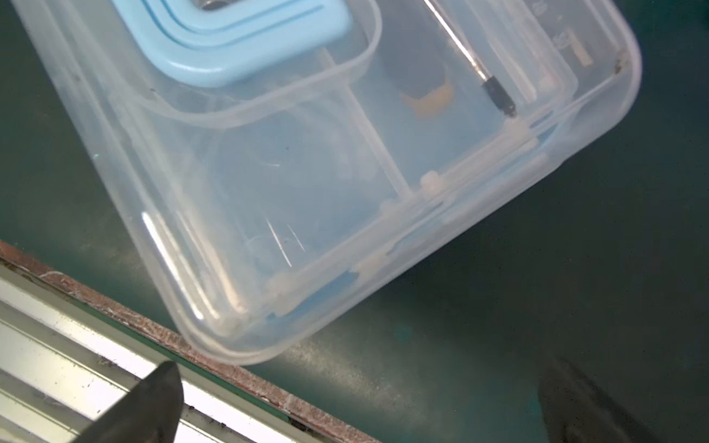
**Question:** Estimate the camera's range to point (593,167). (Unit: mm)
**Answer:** 224 mm from the camera.

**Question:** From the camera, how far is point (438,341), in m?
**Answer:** It's roughly 0.221 m from the lens.

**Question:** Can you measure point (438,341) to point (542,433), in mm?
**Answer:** It's about 75 mm.

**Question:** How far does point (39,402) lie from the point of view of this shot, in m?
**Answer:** Point (39,402) sits about 0.211 m away.

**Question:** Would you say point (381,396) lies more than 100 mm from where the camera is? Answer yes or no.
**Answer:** yes

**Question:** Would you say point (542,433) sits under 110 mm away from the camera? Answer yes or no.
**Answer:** no

